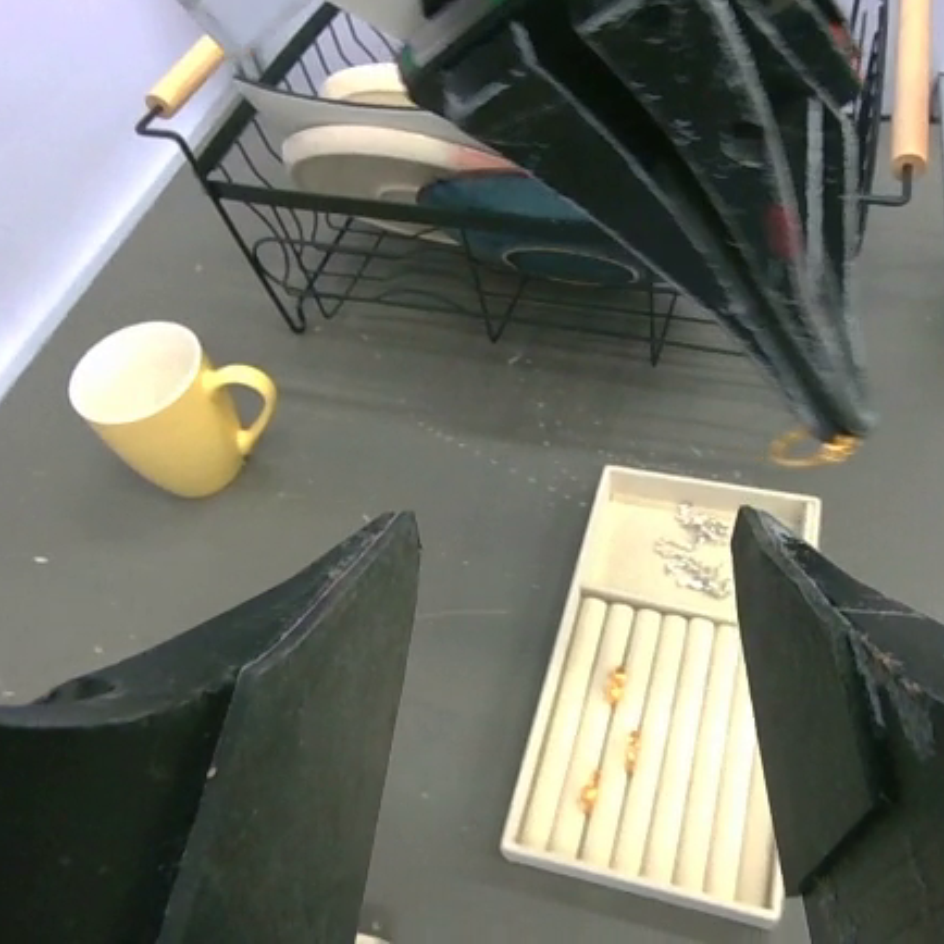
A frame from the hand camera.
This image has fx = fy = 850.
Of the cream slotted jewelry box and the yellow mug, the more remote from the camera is the yellow mug.
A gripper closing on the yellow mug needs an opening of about twelve centimetres.
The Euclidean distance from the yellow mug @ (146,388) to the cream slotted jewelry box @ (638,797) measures thirty-nine centimetres.
